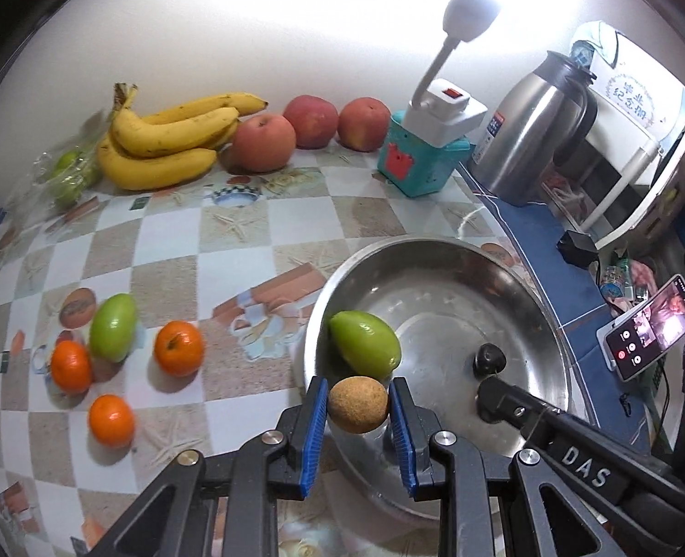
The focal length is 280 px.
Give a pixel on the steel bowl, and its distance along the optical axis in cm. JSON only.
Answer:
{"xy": [442, 253], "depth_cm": 24.6}

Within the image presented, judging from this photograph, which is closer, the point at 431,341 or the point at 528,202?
the point at 431,341

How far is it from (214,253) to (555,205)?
62.1 cm

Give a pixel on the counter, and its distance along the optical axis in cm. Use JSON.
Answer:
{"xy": [175, 243], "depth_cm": 22.4}

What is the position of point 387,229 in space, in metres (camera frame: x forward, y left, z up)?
(0.281, -0.045, 0.050)

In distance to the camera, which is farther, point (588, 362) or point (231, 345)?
point (588, 362)

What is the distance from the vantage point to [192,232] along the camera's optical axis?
234mm

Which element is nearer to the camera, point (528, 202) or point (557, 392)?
point (557, 392)

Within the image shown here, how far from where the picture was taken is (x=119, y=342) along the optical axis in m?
0.147

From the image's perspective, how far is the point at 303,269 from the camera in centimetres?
23.5

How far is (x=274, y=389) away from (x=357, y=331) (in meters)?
0.070

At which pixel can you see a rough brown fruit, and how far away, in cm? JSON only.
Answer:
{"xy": [358, 403], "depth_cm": 10.4}

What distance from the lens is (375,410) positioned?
10.5 centimetres

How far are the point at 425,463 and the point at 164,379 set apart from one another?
18.1cm

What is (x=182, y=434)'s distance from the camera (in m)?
0.145

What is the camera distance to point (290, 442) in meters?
0.074

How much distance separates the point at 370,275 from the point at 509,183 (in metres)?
0.321

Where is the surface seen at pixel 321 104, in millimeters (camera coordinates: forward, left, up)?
(318, 30, 230)

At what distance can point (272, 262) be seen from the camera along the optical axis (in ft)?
0.762

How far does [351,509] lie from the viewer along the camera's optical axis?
5.37 inches
